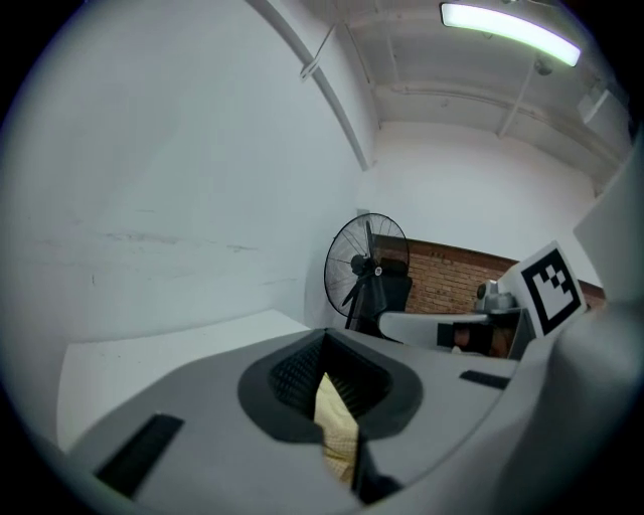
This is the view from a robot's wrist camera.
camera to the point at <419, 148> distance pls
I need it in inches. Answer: Approximately 55.1 inches
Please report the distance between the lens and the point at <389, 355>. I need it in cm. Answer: Approximately 6.7 centimeters
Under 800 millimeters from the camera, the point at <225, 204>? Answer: Yes
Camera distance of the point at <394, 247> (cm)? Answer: Approximately 112.8 centimeters
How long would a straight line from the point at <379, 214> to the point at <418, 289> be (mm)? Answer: Approximately 1067 millimeters
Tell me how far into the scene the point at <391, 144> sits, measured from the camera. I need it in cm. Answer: Approximately 155.3 centimeters
